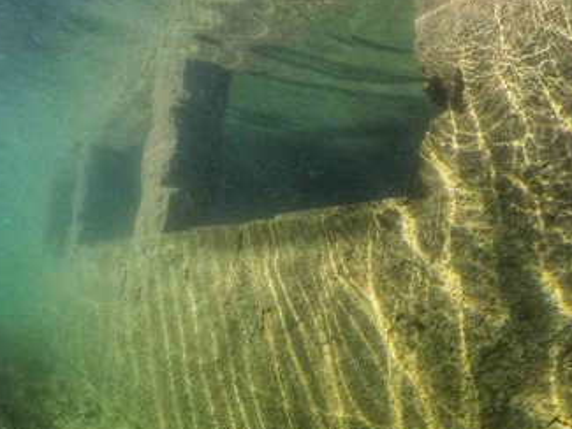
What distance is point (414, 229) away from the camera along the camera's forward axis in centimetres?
323

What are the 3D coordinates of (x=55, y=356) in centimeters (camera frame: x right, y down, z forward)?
(-381, 236, 857)

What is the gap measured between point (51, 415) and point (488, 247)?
568cm

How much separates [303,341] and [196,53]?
11.0 metres

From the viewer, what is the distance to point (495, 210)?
2.89 metres

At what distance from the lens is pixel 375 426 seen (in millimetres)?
3101

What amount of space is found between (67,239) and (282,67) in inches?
286

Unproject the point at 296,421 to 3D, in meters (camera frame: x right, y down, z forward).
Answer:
(0.06, 1.41, 3.57)

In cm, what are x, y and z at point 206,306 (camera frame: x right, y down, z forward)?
(-70, 82, 461)

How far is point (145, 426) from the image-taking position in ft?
17.4

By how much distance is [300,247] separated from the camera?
3.89 m

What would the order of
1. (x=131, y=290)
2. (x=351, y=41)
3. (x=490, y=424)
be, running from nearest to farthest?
(x=490, y=424) → (x=131, y=290) → (x=351, y=41)

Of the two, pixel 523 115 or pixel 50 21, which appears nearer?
pixel 523 115

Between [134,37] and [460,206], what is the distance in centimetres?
1348

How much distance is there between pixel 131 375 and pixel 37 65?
16906 mm

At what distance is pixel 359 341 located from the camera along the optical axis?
331 centimetres

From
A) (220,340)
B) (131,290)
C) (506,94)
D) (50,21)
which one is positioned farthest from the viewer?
(50,21)

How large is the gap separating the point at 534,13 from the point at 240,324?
2794mm

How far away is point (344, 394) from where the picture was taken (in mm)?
3306

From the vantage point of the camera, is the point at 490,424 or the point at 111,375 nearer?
the point at 490,424

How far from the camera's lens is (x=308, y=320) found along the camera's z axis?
11.9 ft

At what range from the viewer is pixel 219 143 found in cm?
984

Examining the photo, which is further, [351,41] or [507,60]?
[351,41]
